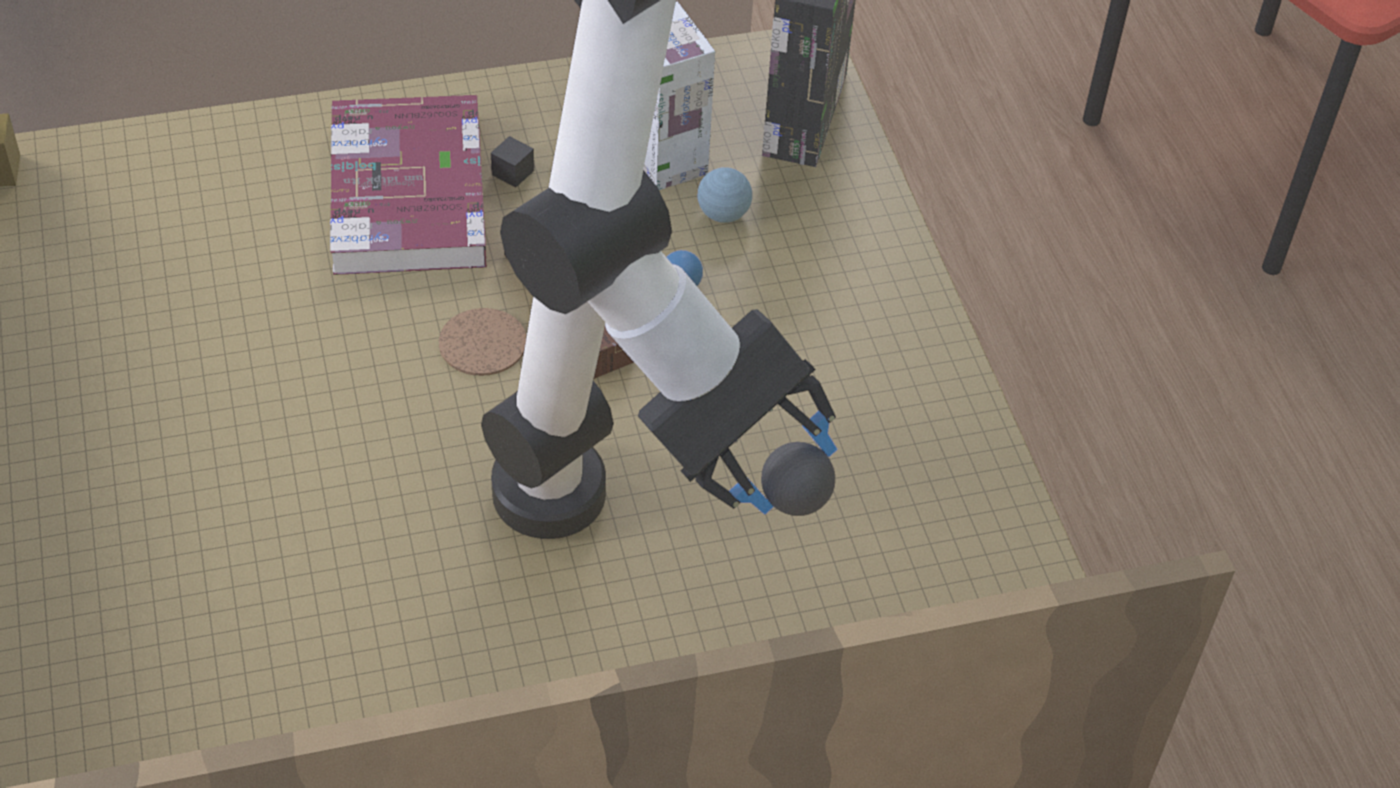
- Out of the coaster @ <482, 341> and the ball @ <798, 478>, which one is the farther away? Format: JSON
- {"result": "coaster"}
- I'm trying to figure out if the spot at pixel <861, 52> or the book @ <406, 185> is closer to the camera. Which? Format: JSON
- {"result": "book @ <406, 185>"}
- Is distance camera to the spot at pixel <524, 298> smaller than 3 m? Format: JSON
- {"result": true}
